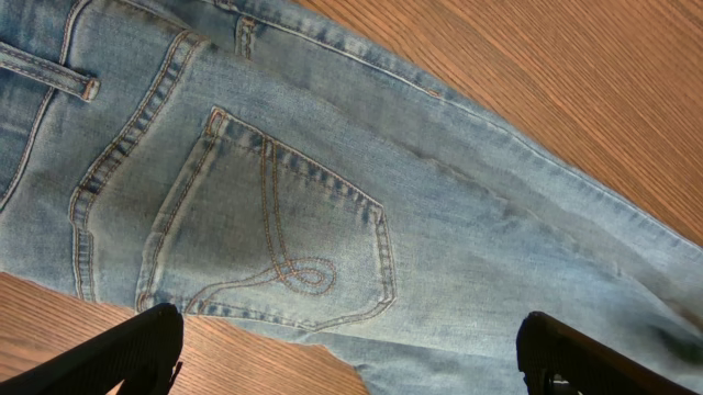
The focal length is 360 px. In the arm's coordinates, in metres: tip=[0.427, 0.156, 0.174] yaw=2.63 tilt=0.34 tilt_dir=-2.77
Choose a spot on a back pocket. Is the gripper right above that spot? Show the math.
Back pocket: at (275, 229)
Spot straight below the gripper: (300, 197)
Gap right in the image ≈ -0.019 m
Gap up in the image ≈ -0.023 m
Image right, in the arm's axes = (cos(yaw), sin(yaw)) = (cos(2.63), sin(2.63)) = (-0.872, 0.490)
Image up, in the arm's axes = (-sin(yaw), cos(yaw)) = (-0.490, -0.872)
Move = gap right × image right + gap up × image up = -0.019 × (-0.872, 0.490) + (-0.023) × (-0.490, -0.872) = (0.028, 0.011) m
Target = tip + move = (0.427, 0.156) + (0.028, 0.011) = (0.455, 0.167) m
Length of the move = √(0.028² + 0.011²) = 0.030 m
Lined up (within 0.02 m)? 0.030 ≥ 0.02, so no
